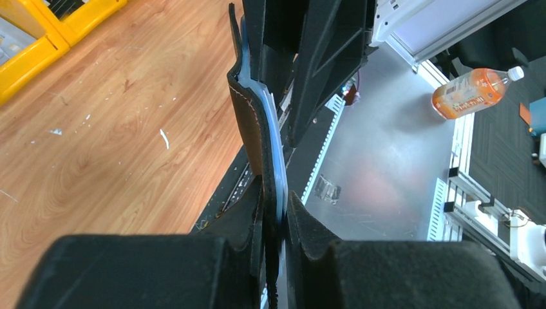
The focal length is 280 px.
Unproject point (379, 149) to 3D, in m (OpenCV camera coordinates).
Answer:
(0.241, -0.020, 0.658)

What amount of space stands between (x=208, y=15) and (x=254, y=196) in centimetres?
51.1

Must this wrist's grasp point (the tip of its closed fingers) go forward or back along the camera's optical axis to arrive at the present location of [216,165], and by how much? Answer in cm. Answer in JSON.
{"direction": "forward", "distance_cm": 31.4}

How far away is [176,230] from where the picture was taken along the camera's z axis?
1.342 feet

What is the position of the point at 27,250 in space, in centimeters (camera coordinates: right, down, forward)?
(-29.8, 11.0, 32.7)

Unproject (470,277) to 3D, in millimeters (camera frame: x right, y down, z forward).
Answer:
(22, 14, 31)

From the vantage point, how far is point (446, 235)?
69.3 cm

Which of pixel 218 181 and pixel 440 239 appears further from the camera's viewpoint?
pixel 440 239

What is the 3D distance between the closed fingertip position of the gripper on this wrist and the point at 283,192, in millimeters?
35

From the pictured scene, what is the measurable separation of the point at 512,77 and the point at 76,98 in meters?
0.90

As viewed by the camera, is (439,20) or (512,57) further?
(512,57)

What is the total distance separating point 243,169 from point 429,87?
0.66 m

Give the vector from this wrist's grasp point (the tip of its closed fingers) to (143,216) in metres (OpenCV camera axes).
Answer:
(-0.191, 0.066, 0.244)

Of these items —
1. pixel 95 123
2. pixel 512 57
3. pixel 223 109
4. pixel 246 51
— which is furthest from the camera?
pixel 512 57

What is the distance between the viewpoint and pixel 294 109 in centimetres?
13.9

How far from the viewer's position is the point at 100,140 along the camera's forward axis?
39.2 cm

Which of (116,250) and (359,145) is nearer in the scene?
(116,250)

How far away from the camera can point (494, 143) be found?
107.83 inches

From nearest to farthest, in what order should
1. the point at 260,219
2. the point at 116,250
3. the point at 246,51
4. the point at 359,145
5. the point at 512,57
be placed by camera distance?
the point at 116,250
the point at 260,219
the point at 246,51
the point at 359,145
the point at 512,57

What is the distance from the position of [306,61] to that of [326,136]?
462 mm

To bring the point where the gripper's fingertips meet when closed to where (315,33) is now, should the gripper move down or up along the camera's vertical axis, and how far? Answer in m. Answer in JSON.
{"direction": "up", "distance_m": 0.077}

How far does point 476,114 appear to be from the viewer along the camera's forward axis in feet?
8.92

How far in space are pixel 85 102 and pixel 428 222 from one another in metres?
0.74

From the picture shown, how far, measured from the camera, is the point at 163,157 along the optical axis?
0.43 meters

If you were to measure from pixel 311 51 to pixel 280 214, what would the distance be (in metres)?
0.08

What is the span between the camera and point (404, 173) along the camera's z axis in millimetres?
677

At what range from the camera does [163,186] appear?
416 millimetres
